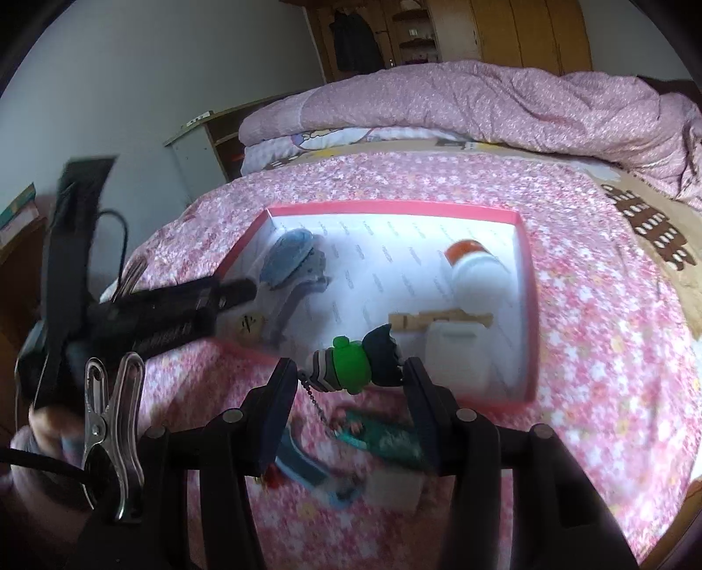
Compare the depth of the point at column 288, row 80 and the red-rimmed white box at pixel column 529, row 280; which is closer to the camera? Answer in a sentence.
The red-rimmed white box at pixel column 529, row 280 is closer.
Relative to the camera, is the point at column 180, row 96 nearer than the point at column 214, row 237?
No
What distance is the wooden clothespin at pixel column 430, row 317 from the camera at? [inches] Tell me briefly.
Approximately 7 inches.
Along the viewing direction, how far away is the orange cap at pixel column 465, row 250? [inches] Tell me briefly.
Roughly 7 inches from the viewpoint.
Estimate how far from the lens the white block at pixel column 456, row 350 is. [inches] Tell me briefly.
It's roughly 6 inches from the lens.
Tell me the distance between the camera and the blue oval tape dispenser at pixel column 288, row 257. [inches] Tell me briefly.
The depth is 10 inches.
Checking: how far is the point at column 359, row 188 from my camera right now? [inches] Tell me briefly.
The point at column 359, row 188 sits about 15 inches away.
